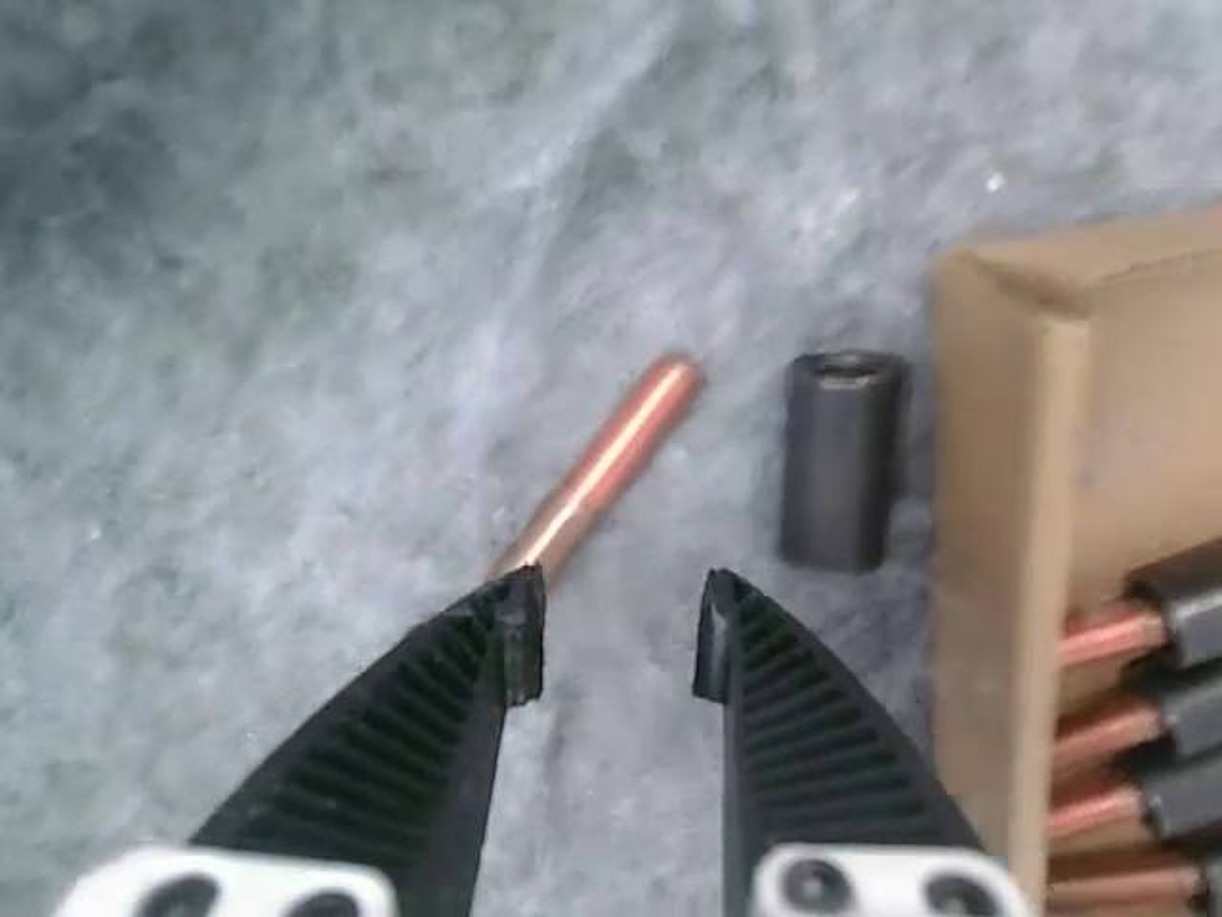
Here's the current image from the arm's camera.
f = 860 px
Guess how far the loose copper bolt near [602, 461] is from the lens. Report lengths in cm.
14.0
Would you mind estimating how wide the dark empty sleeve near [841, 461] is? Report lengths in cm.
1.9
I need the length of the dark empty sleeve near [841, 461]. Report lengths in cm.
3.6
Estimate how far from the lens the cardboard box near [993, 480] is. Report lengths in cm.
12.2
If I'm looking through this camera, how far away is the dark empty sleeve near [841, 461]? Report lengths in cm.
13.5
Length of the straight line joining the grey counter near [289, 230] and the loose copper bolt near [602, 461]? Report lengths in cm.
5.9
